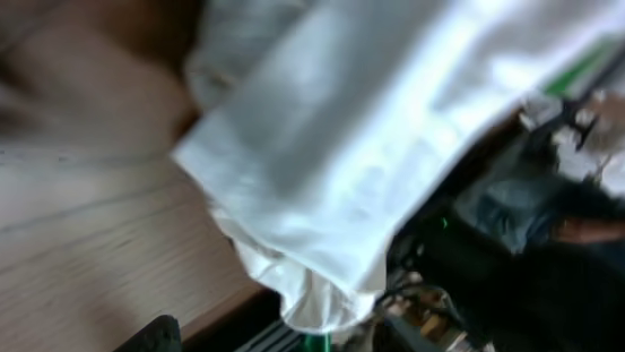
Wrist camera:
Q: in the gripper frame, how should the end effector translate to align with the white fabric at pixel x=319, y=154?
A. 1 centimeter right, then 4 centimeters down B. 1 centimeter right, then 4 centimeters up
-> B
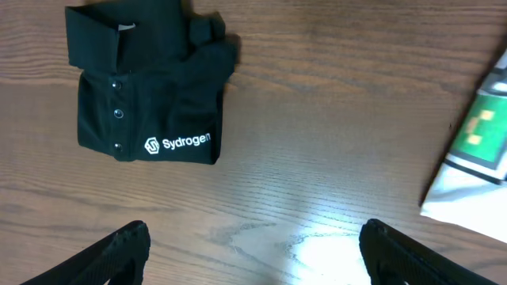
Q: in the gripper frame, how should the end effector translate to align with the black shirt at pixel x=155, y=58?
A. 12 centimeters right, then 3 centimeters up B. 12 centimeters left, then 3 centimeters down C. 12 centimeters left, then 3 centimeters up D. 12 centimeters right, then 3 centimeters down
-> C
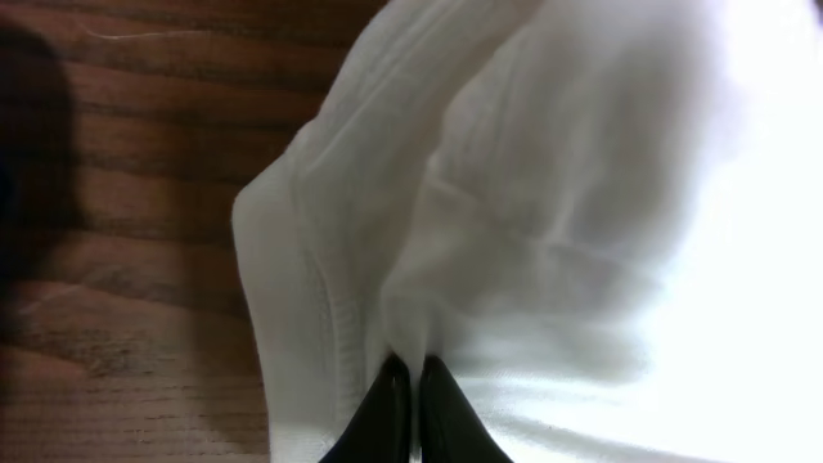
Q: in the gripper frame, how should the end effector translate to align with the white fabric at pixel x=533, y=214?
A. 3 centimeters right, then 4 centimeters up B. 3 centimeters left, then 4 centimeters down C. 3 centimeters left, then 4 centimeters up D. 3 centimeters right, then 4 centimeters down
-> A
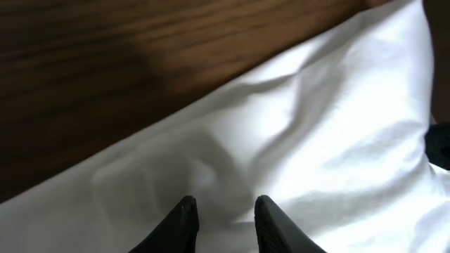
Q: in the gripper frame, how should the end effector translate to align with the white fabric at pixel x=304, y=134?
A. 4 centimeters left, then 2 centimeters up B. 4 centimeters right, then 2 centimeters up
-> B
